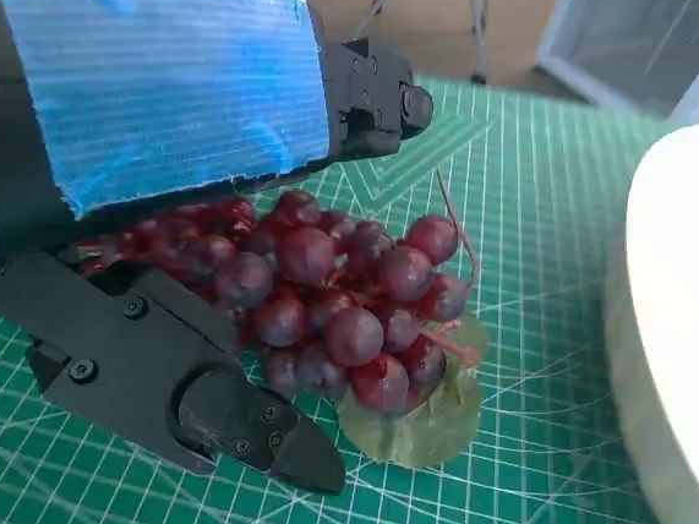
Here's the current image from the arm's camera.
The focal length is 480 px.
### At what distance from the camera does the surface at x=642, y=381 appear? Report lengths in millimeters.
Approximately 147 millimetres

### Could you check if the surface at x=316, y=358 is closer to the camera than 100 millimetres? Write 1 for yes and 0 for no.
0

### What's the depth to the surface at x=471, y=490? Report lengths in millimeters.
Approximately 162 millimetres

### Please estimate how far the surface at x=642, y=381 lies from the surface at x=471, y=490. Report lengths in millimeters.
Approximately 65 millimetres

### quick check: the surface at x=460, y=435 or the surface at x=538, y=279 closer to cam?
The surface at x=460, y=435

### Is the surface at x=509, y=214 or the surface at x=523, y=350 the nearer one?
The surface at x=523, y=350

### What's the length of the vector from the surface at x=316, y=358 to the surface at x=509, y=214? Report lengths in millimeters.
Approximately 162 millimetres

